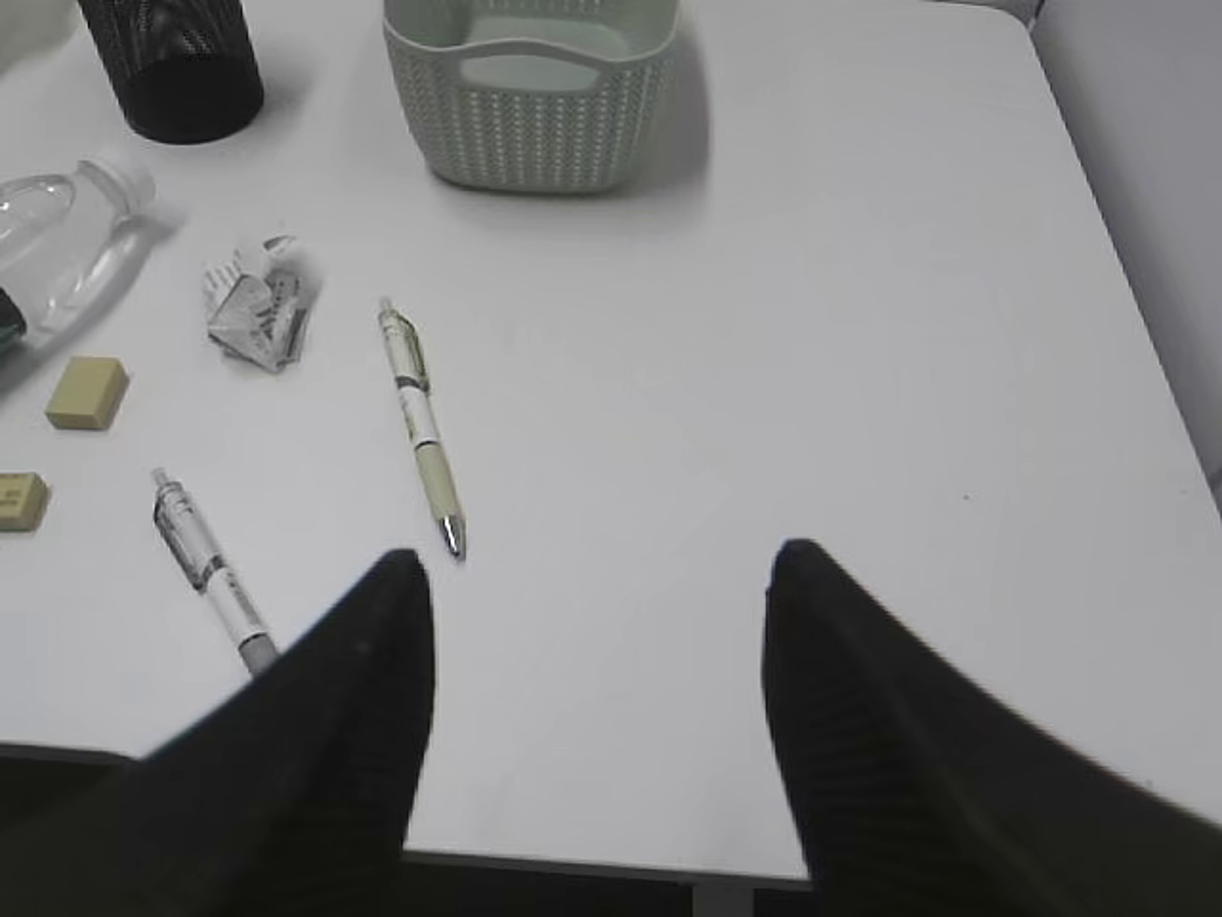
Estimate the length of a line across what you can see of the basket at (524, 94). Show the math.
Actual size ≈ 13.0 cm
Opposite edges: (400, 96), (661, 96)
Apparent size = 661 − 400 = 261 px
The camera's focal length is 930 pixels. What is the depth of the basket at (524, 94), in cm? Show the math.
Distance from the camera = focal length × actual size / apparent size = 930 × 13.0 / 261 = 46.3 cm
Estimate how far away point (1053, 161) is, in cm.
55.9
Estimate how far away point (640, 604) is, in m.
0.373
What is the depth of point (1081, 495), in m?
0.418
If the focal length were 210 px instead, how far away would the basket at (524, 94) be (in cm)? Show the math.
Distance from the camera = focal length × actual size / apparent size = 210 × 13.0 / 261 = 10.5 cm
